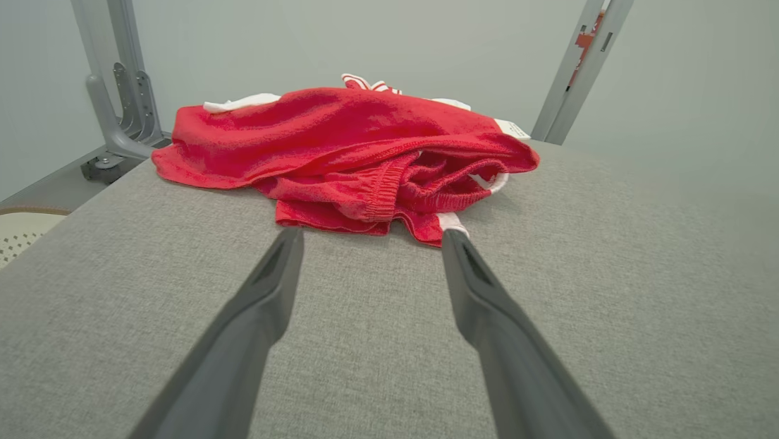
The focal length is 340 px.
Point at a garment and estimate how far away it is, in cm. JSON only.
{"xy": [364, 157], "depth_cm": 26.0}
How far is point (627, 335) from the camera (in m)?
0.220
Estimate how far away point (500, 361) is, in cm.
6.8
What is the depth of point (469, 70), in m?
0.726
